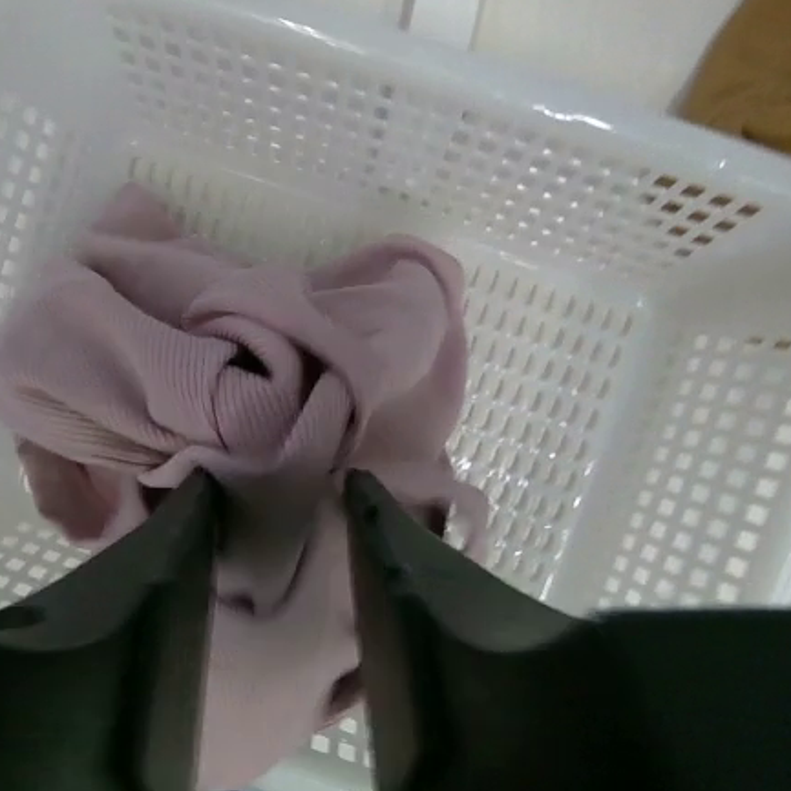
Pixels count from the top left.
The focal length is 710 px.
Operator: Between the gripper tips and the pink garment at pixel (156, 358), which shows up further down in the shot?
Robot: the gripper tips
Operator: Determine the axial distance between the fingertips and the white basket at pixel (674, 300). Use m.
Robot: 0.159 meters
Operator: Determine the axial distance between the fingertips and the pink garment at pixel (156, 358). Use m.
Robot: 0.023 meters
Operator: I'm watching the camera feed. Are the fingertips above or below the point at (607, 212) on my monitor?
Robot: below
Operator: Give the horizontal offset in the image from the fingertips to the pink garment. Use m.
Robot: 0.029 meters left
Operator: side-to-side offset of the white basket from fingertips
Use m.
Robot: 0.171 meters right
